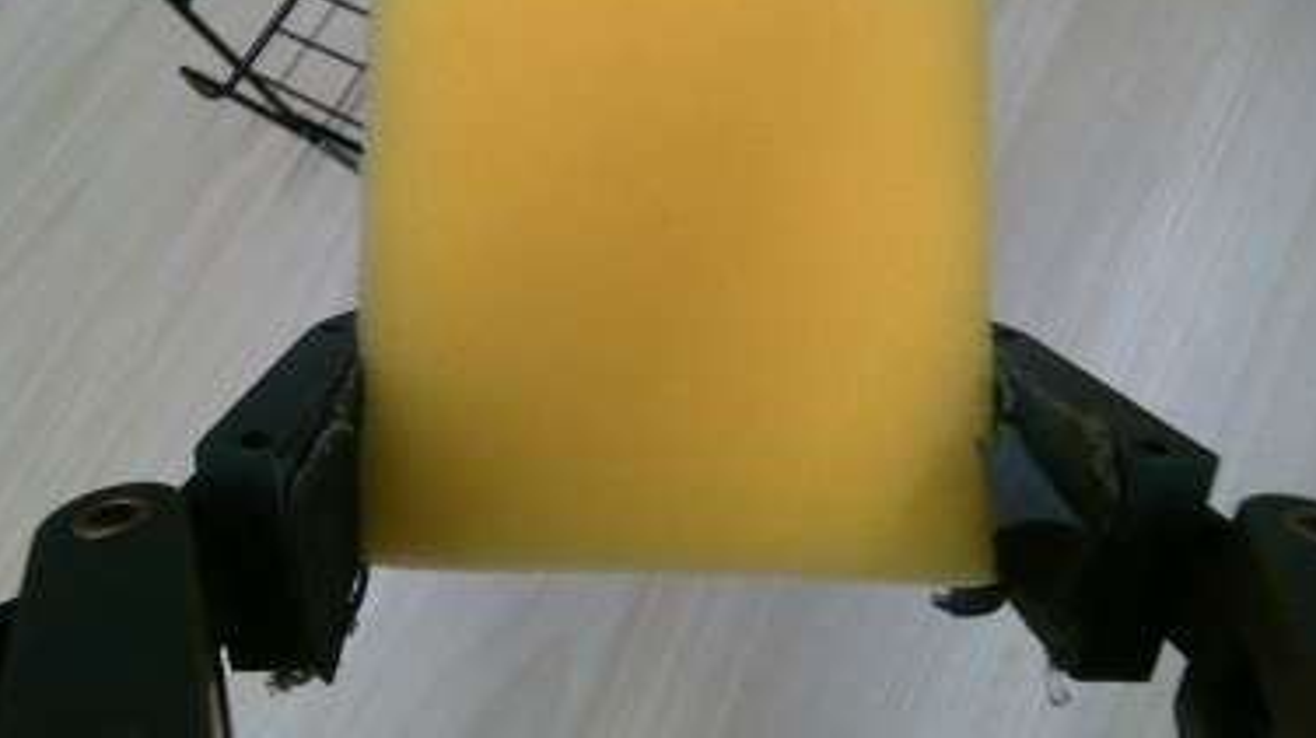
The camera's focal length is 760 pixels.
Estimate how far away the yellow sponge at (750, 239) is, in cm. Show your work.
Real span ≈ 6.8 cm
Endpoints: (365, 239), (985, 239)
Span in the image = 985 - 365 = 620 px
Distance = focal length · real span / span in the image = 760 · 6.8 / 620 = 8.3 cm
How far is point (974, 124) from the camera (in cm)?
8.3
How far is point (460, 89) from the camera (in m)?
0.08
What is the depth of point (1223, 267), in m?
0.22
